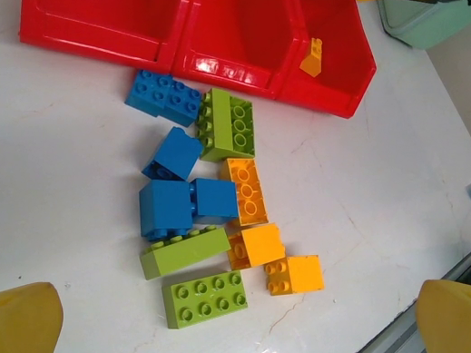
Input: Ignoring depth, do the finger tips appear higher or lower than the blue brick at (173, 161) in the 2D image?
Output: In the 2D image, the finger tips appear lower than the blue brick at (173, 161).
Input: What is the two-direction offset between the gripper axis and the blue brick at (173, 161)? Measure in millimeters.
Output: The alignment correction needed for the blue brick at (173, 161) in the gripper's frame is 50 mm to the left and 49 mm down.
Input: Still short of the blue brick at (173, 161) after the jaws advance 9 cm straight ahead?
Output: Yes
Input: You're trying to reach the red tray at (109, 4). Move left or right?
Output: Left, that's it.
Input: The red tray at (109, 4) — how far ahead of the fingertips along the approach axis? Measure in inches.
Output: Estimated 12.2 in.
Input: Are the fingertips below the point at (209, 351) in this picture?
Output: No.
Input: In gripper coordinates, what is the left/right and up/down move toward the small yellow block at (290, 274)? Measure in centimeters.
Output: To center the small yellow block at (290, 274) on the tool axis, the gripper moves 4.8 cm to the right and 14.6 cm down.
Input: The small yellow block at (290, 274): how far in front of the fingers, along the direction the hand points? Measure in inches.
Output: 6.7 in or so.
